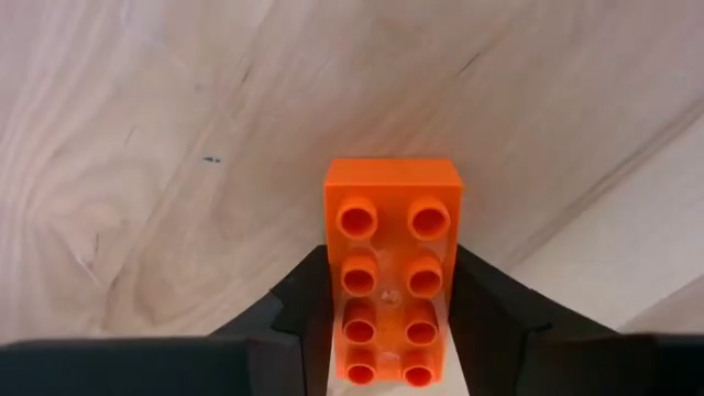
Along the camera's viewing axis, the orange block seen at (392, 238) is 8.3 cm out.
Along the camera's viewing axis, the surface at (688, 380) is 3.6 cm out.
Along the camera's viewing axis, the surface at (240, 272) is 11.5 cm out.
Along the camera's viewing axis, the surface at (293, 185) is 10.0 cm out.
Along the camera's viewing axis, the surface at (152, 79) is 9.1 cm out.
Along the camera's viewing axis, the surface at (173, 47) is 8.7 cm out.
